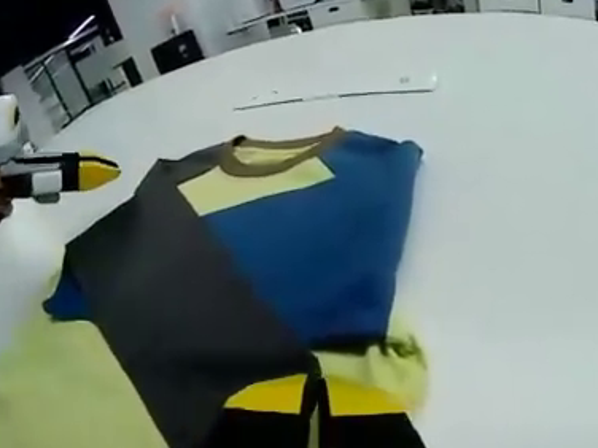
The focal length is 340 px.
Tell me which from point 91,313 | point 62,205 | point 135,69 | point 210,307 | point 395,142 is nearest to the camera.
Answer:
point 210,307

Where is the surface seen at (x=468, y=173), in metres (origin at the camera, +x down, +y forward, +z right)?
(-0.037, 0.222, 0.124)

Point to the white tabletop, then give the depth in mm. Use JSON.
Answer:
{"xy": [578, 210], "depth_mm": 162}

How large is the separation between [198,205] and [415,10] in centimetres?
480.0

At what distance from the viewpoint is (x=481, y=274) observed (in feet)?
0.523

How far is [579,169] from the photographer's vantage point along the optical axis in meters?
0.187

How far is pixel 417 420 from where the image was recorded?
0.116 meters

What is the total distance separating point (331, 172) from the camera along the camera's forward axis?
26.7 centimetres

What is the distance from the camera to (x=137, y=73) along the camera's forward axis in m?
2.742

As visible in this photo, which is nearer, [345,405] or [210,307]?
[345,405]

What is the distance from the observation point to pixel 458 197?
0.208 m

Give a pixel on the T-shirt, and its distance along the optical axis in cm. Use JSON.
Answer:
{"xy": [260, 250], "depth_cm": 22.3}

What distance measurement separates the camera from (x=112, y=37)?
8.255 feet

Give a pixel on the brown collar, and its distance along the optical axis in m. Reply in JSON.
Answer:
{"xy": [269, 148], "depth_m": 0.338}

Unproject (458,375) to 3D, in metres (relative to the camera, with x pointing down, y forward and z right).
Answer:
(0.067, 0.125, 0.070)

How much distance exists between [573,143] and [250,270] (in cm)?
28.0

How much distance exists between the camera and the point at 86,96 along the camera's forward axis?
480.3 cm

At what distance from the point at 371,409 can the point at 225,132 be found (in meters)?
0.406

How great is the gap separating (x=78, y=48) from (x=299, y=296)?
652.4 centimetres

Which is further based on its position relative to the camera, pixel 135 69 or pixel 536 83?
pixel 135 69
